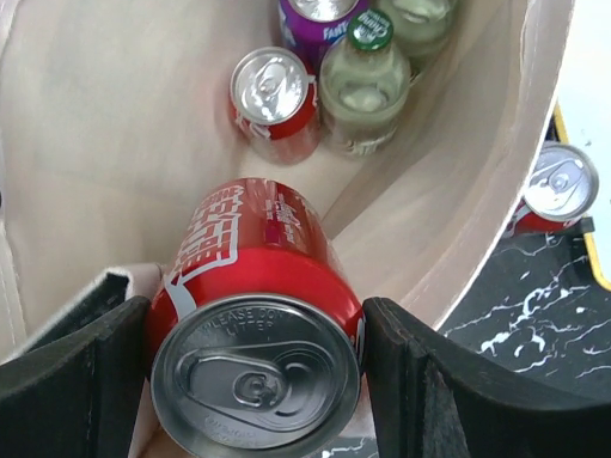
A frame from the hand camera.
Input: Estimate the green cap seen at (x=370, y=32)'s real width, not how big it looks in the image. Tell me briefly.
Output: Around 2.7 centimeters across.
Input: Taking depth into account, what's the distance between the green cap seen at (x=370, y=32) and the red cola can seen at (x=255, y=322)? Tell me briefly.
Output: Straight line: 22.1 centimeters.
